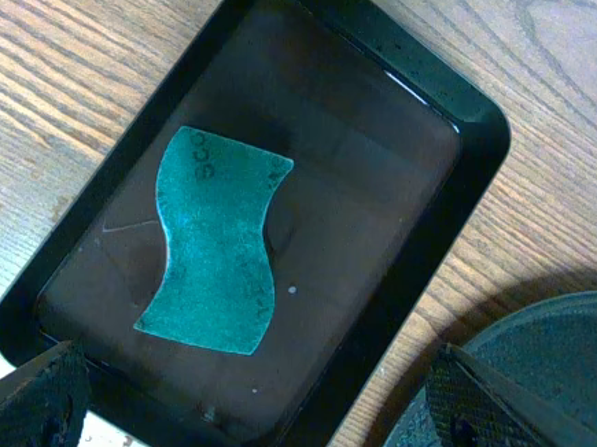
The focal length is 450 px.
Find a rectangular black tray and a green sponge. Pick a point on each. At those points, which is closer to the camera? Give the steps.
Rectangular black tray: at (302, 77), depth ~ 28.7 cm
Green sponge: at (220, 174), depth ~ 24.5 cm
Compare the depths: 24.5 < 28.7
Closer to the camera: green sponge
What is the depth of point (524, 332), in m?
0.31
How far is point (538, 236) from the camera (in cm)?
31.8
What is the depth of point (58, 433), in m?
0.09
